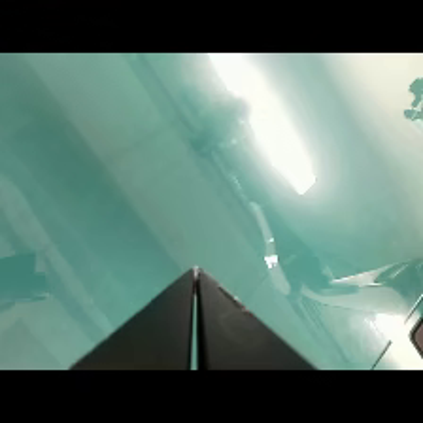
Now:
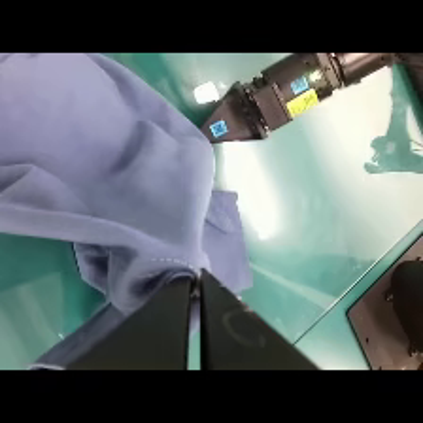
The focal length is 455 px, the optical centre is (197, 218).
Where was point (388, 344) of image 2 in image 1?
out of view
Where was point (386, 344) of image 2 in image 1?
out of view
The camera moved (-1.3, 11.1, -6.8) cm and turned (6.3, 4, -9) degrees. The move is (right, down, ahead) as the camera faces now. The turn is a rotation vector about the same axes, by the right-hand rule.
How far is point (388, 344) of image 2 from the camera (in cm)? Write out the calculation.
In image 1: out of view, so can't triangulate
Depth ≈ 66.6 cm
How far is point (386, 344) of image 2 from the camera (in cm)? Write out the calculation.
In image 1: out of view, so can't triangulate
Depth ≈ 66.4 cm
